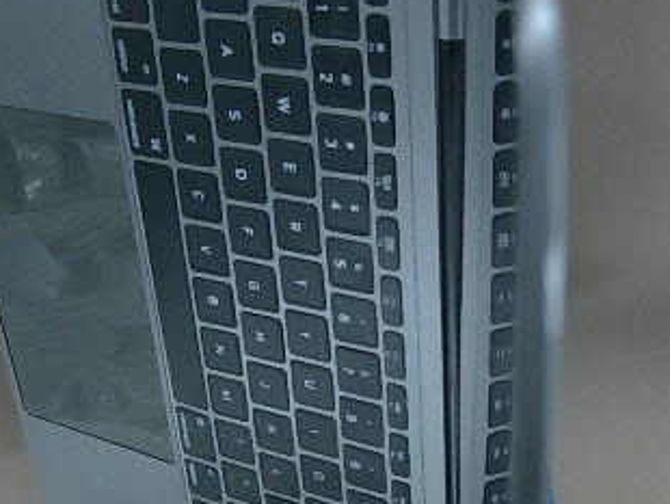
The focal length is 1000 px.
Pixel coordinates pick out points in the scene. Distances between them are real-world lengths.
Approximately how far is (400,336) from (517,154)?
7.1cm

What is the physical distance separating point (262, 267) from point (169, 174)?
0.04 m

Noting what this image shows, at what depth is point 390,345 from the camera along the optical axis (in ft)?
1.09

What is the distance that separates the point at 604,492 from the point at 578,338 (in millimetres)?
93

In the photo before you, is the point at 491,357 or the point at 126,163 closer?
the point at 491,357

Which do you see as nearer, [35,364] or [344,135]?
[344,135]

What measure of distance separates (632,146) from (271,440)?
0.664 feet

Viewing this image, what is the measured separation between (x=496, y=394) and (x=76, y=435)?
20.8 centimetres

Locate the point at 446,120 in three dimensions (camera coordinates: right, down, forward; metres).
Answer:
(0.032, -0.038, 0.294)

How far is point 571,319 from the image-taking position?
0.47 meters

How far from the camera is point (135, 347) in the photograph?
0.41m

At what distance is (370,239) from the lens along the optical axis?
0.32m

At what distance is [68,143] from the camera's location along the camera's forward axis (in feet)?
1.24

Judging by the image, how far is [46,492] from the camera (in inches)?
19.17

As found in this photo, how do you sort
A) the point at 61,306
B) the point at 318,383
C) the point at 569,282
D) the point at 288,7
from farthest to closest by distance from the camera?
the point at 569,282, the point at 61,306, the point at 318,383, the point at 288,7

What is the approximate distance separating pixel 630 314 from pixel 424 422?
17.3cm

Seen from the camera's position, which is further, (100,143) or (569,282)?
(569,282)

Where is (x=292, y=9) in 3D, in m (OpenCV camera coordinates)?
(-0.012, -0.070, 0.302)

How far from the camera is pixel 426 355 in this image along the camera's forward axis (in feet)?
1.08

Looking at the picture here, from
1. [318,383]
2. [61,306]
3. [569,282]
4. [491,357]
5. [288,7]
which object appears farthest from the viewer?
[569,282]

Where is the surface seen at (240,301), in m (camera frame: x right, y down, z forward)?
(-0.033, 0.018, 0.359)

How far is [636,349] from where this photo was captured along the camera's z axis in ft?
1.56

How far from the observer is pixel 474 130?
29.6cm
